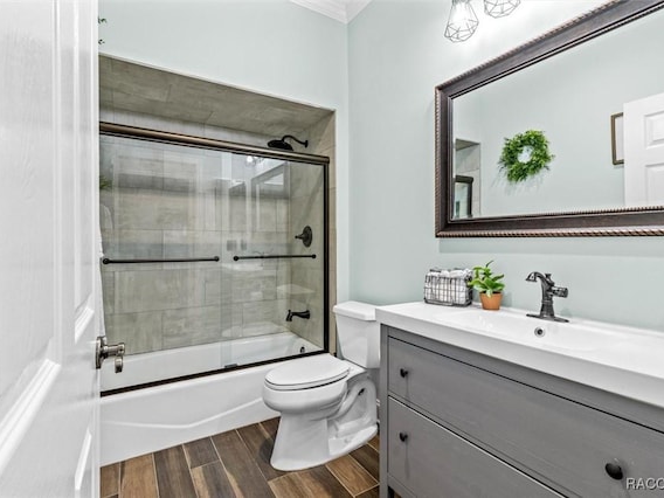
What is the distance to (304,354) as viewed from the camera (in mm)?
2479

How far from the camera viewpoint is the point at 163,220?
239 centimetres

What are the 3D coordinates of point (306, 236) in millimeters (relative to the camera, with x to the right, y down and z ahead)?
(-190, -94, 2661)

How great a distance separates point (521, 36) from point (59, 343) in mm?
1805

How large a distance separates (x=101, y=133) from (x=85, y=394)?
1.79m

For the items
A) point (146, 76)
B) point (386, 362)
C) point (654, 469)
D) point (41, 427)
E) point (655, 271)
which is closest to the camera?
point (41, 427)

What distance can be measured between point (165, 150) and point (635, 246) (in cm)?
241

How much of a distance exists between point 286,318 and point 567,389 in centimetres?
205

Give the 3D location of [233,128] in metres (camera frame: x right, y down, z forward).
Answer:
(-0.80, -0.98, 2.81)

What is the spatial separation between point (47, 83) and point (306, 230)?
91.4 inches

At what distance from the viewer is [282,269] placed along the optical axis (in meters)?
2.69

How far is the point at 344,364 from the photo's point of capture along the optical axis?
6.25ft

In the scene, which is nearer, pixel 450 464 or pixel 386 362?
pixel 450 464

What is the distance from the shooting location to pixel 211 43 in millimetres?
2063

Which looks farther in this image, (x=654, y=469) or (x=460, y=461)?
(x=460, y=461)

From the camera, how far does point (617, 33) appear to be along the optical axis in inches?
44.8

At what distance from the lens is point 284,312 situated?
2.68 m

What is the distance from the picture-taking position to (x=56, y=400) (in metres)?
0.38

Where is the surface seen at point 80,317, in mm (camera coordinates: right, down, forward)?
(-393, 107, 549)

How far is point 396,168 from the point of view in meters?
2.08

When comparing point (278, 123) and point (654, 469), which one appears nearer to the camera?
point (654, 469)

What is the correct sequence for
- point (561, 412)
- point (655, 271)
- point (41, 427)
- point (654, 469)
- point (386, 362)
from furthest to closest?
1. point (386, 362)
2. point (655, 271)
3. point (561, 412)
4. point (654, 469)
5. point (41, 427)

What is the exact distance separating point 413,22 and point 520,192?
120 cm
